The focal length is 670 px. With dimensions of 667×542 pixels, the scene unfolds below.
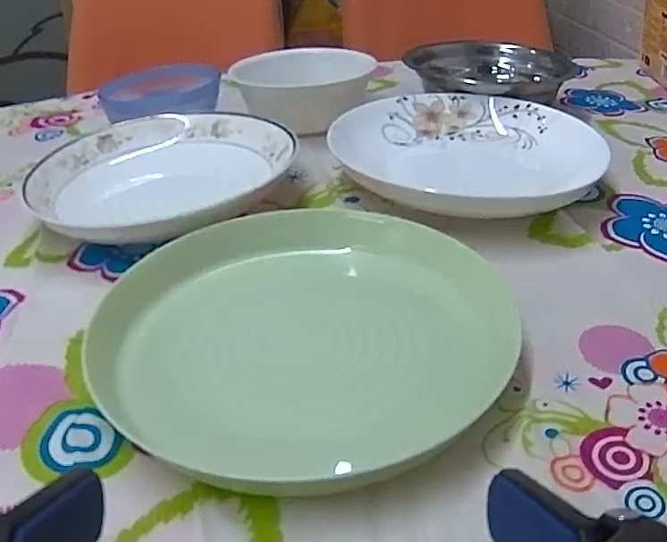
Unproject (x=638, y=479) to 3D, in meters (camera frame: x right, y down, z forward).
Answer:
(0.110, 0.073, 0.212)

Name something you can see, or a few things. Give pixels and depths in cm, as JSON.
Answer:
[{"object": "round pale-green plate", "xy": [302, 349], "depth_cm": 28.1}]

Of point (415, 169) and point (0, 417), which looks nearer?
point (0, 417)

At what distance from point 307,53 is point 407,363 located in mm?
357

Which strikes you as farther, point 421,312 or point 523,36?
point 523,36

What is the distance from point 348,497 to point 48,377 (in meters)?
0.144

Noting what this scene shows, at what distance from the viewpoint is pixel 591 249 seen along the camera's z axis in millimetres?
345

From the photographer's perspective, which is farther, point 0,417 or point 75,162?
point 75,162

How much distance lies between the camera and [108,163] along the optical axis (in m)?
0.445

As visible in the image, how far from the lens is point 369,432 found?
0.239 meters

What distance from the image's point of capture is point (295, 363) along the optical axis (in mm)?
274

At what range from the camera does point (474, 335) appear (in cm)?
28.4

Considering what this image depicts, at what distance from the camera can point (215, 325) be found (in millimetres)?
297

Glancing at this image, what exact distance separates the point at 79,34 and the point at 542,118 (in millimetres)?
846

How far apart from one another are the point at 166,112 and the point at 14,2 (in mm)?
1282

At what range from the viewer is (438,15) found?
1070 mm

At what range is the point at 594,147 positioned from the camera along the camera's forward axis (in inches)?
15.67

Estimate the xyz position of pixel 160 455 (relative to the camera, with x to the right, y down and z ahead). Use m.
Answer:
(-0.057, 0.061, 0.208)
